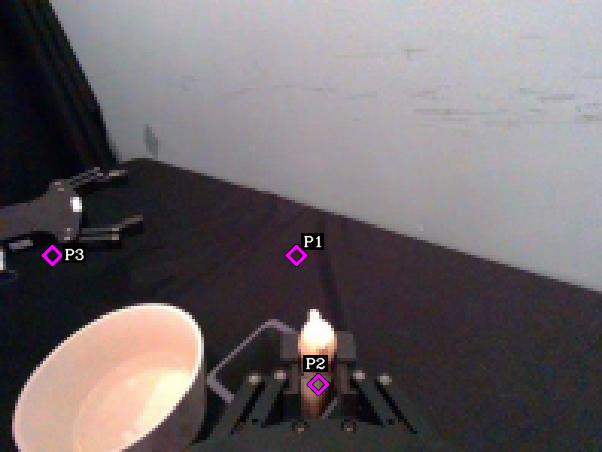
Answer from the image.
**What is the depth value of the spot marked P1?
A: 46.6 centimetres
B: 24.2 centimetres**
A

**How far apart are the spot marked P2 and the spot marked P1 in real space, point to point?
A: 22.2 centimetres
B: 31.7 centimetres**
B

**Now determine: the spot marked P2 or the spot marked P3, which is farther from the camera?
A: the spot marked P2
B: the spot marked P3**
B

